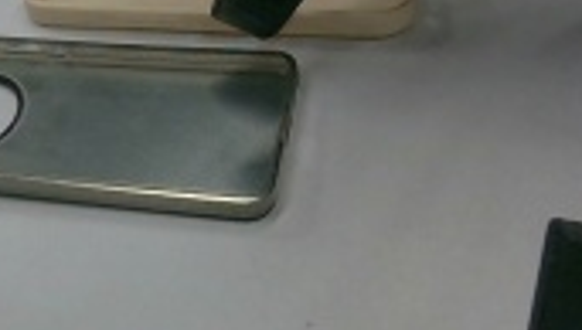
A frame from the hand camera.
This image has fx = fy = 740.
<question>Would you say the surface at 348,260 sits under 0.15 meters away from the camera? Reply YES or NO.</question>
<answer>NO.</answer>
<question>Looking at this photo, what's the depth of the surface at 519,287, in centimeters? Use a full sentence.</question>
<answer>The distance from the camera to the surface at 519,287 is 22.6 centimeters.</answer>
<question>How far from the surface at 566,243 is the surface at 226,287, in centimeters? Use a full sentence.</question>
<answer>The actual distance between the surface at 226,287 and the surface at 566,243 is close to 13.9 centimeters.</answer>
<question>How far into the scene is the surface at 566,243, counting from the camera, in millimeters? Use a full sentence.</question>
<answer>The z-distance from the camera to the surface at 566,243 is 95 millimeters.</answer>
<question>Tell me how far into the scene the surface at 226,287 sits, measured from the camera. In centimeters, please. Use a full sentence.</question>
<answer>From the lens, the surface at 226,287 is about 22.2 centimeters away.</answer>
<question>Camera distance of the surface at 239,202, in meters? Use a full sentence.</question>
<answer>The surface at 239,202 appears at a camera distance of 0.245 meters.</answer>
